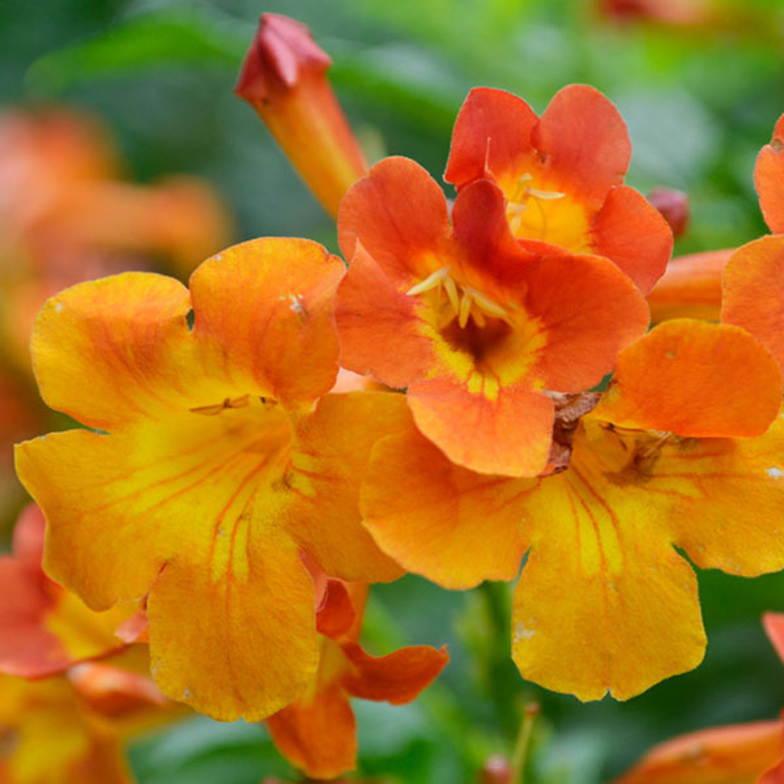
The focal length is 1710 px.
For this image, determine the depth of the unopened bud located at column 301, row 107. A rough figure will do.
20 cm.
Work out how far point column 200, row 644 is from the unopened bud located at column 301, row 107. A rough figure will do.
7 cm.
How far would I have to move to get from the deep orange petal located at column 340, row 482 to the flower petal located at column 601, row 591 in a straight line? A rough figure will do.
3 cm.
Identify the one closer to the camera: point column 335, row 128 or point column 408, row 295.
Point column 408, row 295.
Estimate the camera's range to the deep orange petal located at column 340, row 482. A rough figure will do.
16 cm.
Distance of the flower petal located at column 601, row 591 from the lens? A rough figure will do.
16 cm.
